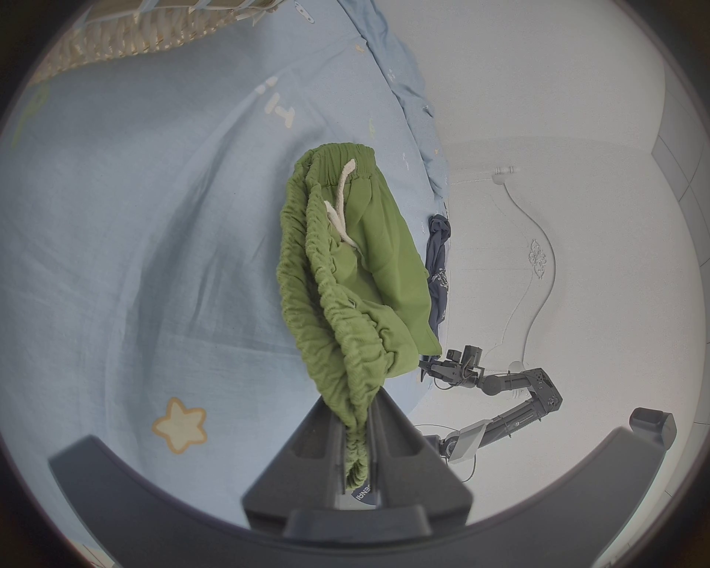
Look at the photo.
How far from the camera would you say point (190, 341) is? 8.5 centimetres.
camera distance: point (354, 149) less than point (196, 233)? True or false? False.
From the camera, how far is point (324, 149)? 12.4 centimetres.
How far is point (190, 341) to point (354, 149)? 17.6 centimetres.
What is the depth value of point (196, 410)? 8.1 centimetres.
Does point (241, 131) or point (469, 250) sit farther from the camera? Point (469, 250).
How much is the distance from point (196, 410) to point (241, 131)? 18.4 centimetres.
